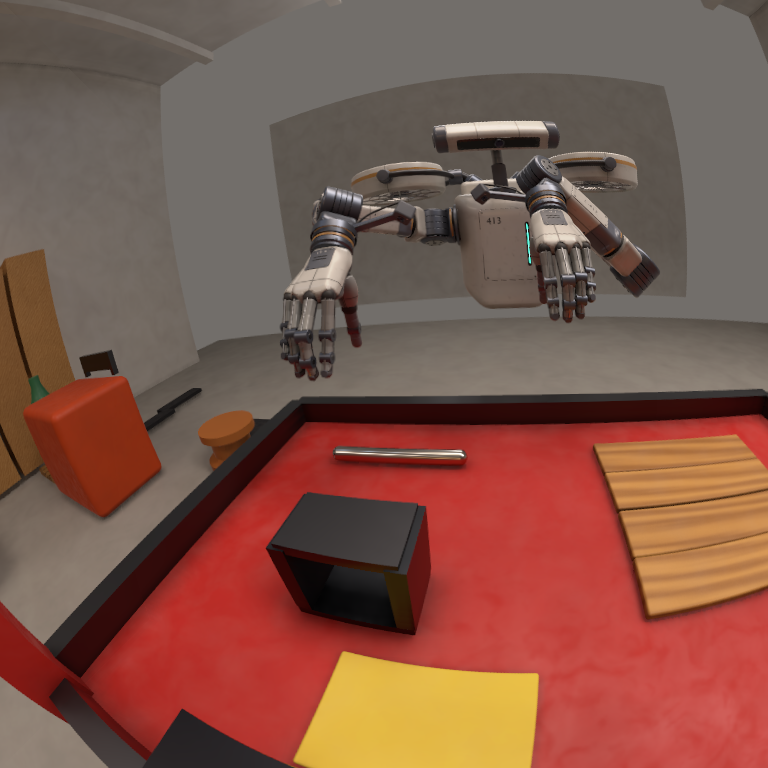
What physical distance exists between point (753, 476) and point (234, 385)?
378.1cm

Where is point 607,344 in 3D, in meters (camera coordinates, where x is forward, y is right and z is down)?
(3.090, 2.326, -0.411)

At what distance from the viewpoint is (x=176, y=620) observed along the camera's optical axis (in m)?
0.253

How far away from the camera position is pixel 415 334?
4.305 m

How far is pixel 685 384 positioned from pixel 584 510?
2.749 m

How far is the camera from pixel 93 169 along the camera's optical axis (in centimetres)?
258.6

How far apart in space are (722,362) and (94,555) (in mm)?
5036

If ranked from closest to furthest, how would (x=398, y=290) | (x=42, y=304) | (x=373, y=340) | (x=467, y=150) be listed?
(x=467, y=150)
(x=42, y=304)
(x=373, y=340)
(x=398, y=290)

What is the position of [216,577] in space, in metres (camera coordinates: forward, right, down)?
(0.313, -0.185, 0.214)

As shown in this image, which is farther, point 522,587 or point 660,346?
point 660,346

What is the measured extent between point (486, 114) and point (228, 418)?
679.0cm

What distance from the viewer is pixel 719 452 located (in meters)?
0.330

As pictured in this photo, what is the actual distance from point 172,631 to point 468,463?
0.421 m

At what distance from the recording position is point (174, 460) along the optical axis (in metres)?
2.090

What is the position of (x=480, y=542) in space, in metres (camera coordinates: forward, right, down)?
(0.329, 0.101, 0.166)

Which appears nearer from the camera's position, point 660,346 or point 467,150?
point 467,150

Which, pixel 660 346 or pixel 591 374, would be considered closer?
pixel 591 374

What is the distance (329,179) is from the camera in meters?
6.355

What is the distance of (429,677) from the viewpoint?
19.6 centimetres

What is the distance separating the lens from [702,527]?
9.48 inches

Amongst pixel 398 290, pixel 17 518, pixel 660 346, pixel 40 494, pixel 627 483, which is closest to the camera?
pixel 627 483

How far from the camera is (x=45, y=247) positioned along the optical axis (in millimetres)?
2242

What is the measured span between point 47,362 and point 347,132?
6.632 m
